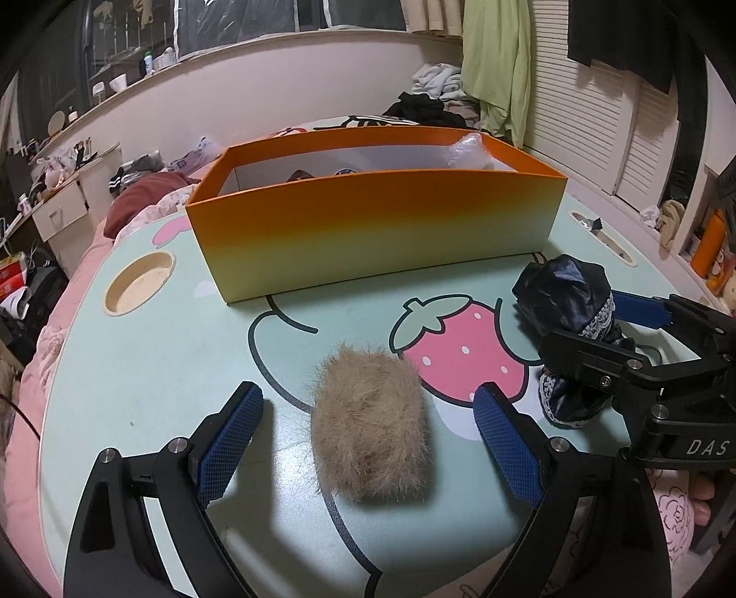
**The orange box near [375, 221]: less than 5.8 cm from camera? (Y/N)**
N.

